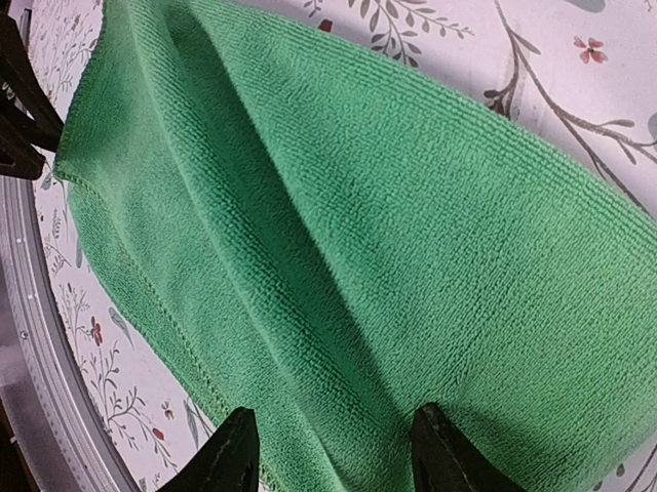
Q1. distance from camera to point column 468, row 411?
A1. Approx. 82 mm

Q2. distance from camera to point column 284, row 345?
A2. Approx. 95 mm

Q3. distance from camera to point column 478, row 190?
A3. Approx. 79 mm

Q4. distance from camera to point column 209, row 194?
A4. Approx. 99 mm

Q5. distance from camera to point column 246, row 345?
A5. Approx. 112 mm

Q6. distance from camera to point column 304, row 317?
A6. Approx. 96 mm

